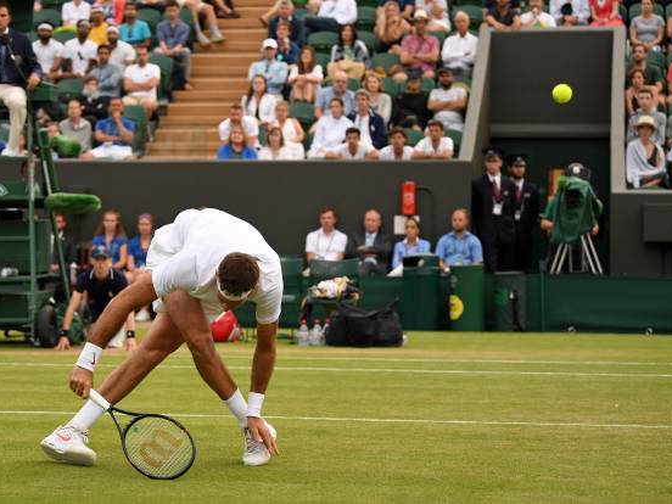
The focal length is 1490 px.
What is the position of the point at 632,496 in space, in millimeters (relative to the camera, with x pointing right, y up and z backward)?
(1391, -1145, -6980)

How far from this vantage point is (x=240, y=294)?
7.08 m

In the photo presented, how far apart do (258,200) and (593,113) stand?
5513 mm

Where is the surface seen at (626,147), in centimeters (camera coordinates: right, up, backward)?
(415, 149, -2124)

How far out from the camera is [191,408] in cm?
1044

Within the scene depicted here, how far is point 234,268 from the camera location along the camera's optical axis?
7.05 meters

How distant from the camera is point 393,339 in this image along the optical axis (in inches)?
654

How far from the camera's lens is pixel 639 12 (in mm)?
23305

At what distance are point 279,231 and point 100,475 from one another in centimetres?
1411

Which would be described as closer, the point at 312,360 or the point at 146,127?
the point at 312,360

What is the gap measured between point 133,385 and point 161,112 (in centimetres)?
1659

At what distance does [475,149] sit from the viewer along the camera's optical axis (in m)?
21.1

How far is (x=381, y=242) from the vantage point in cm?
2061

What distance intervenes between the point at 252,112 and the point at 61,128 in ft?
9.46

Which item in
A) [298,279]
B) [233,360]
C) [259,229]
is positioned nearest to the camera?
[233,360]

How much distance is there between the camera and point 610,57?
22.8 metres

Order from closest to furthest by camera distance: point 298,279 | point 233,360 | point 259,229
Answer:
point 233,360
point 298,279
point 259,229

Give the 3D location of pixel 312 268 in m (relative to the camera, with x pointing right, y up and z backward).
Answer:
(-0.31, -0.21, -19.17)

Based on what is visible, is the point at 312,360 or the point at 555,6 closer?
the point at 312,360

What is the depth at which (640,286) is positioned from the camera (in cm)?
1897

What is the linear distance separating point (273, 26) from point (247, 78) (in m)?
1.08

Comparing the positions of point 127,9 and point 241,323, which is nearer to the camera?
point 241,323

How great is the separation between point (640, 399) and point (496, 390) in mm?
1236
